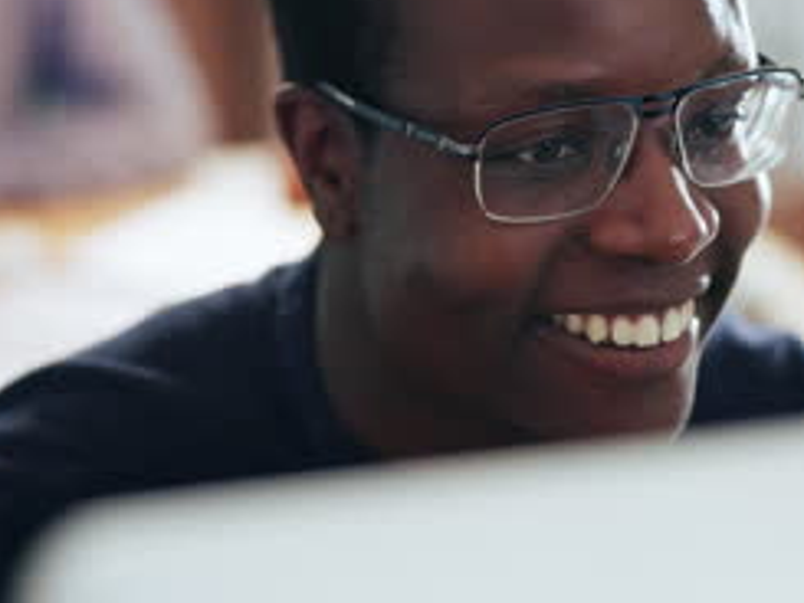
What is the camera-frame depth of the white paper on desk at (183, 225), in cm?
152.6
